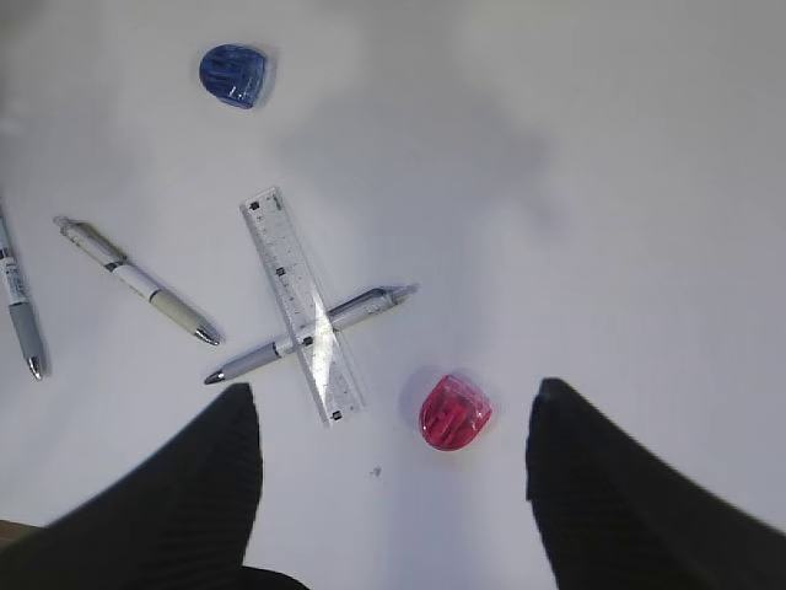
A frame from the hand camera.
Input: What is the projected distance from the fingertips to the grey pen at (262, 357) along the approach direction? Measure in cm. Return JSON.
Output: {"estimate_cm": 23.6}
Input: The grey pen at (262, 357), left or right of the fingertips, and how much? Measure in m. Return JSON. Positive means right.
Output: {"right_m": -0.079}
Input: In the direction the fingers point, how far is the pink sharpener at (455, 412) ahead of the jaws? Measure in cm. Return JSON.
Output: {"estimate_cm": 19.5}
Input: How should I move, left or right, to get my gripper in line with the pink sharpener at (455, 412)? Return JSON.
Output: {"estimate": "right"}
